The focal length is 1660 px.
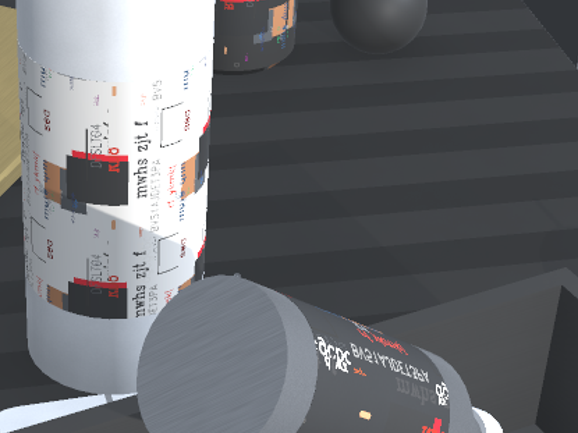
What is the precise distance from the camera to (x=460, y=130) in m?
0.905

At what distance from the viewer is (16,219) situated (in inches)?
31.72

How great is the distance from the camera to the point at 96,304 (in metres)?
0.673

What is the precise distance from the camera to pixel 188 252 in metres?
0.680

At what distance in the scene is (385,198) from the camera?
84.2cm

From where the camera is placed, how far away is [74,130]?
0.630 meters
